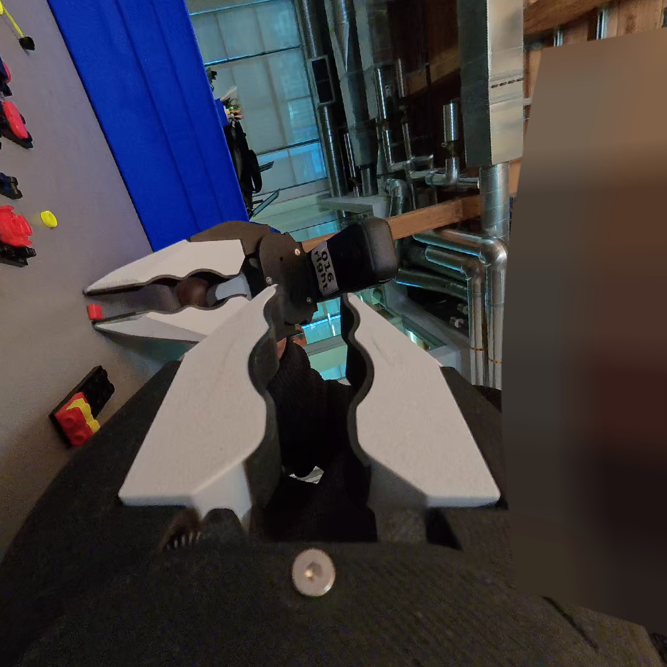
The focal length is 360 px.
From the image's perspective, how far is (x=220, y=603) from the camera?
0.154ft

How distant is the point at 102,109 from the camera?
30.1cm

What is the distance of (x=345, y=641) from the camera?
45 millimetres

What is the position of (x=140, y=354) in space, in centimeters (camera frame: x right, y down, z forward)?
(-13.4, 1.4, 24.3)

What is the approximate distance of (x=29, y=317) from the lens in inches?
5.47

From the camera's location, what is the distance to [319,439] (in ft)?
1.45

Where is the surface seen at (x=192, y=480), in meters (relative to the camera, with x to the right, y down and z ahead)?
(-0.026, 0.027, 0.065)

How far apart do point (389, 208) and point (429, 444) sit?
4.55 metres

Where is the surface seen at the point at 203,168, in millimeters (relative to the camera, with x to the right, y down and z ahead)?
(-123, -157, 332)

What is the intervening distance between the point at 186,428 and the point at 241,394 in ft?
0.05

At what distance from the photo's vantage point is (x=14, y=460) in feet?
0.37

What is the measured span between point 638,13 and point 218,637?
11.273 feet

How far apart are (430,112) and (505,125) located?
164.3 cm

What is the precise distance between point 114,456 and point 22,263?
121 millimetres

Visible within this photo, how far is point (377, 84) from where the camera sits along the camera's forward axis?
13.520 ft

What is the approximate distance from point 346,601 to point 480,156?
10.218ft

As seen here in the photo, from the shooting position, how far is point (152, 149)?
1.047 ft

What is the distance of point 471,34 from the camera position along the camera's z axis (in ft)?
8.03
